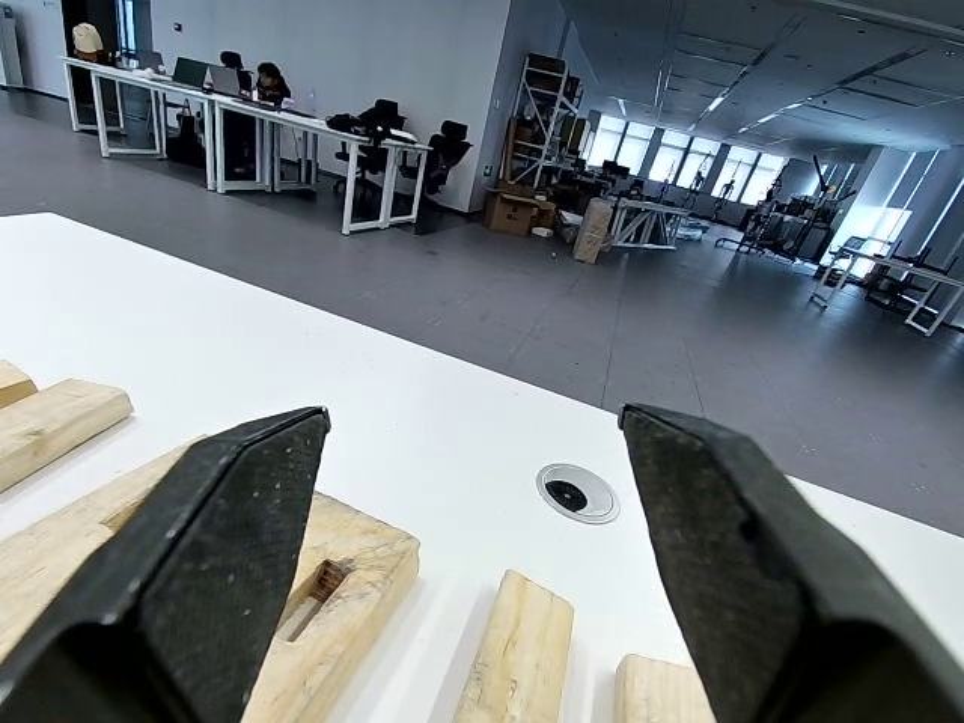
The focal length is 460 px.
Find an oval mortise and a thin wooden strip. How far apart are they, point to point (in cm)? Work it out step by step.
Oval mortise: at (306, 603), depth ≈ 20.1 cm
Thin wooden strip: at (517, 678), depth ≈ 17.9 cm
Gap in the image plane ≈ 9.2 cm
Depth gap = 20.1 − 17.9 = 2.2 cm
Straight-line distance = √(gap in the image plane² + depth gap²) = √(9.2² + 2.2²) = 9.5 cm
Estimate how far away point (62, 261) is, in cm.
45.6
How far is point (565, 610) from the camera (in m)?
0.211
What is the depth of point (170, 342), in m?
0.373
